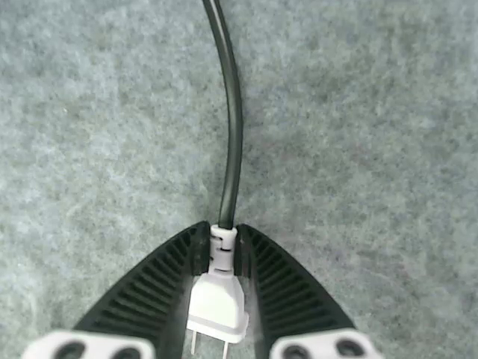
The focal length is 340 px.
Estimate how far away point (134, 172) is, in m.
0.121
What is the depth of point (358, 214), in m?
0.122
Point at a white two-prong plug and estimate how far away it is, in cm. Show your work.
Pixel: (218, 315)
Opposite edges: (215, 338), (230, 229)
Size in the image = √((230 - 215)² + (338 - 229)²) = 110 px
True size ≈ 4.1 cm
Distance = focal length · true size / size in the image = 340 · 4.1 / 110 = 12.7 cm
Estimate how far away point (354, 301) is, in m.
0.129
